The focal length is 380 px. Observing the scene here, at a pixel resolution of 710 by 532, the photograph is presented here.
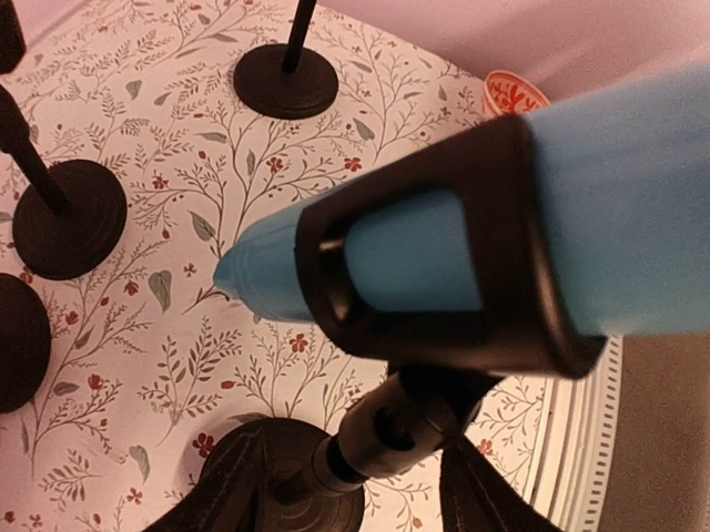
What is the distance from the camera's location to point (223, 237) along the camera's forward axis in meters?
0.296

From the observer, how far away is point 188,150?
31.7cm

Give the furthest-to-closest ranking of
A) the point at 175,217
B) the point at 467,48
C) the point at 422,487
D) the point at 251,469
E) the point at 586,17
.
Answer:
1. the point at 467,48
2. the point at 586,17
3. the point at 175,217
4. the point at 422,487
5. the point at 251,469

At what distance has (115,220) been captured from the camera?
0.265m

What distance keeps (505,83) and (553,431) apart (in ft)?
1.372

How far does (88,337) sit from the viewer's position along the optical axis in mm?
235

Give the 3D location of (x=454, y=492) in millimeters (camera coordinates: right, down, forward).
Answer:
(25, 56, 78)

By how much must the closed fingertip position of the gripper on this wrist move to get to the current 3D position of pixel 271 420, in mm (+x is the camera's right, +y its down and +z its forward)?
(-57, 61, 154)

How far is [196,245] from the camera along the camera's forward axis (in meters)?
0.287

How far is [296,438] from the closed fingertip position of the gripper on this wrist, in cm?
17.3

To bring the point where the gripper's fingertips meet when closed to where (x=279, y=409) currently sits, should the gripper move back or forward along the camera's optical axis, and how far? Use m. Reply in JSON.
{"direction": "forward", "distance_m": 0.165}

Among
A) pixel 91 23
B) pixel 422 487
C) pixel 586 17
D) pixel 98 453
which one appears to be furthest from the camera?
pixel 586 17

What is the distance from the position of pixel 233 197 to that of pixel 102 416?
207 millimetres

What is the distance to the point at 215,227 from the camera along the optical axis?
297mm

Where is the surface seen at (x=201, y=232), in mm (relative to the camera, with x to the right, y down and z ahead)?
(-122, -24, 292)

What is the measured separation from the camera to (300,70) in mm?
372

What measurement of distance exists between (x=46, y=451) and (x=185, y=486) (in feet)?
0.371

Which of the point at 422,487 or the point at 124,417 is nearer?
the point at 124,417

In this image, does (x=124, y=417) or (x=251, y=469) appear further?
(x=124, y=417)

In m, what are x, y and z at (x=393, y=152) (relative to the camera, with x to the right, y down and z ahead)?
(0.044, -0.113, 0.382)

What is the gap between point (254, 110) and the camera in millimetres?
352

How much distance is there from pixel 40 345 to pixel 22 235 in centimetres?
9.3

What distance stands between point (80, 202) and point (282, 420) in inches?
9.30

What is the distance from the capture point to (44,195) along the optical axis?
0.702 feet

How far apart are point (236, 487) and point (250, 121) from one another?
344 mm

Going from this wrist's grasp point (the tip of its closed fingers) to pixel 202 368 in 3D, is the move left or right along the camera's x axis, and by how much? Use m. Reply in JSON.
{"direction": "left", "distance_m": 0.109}
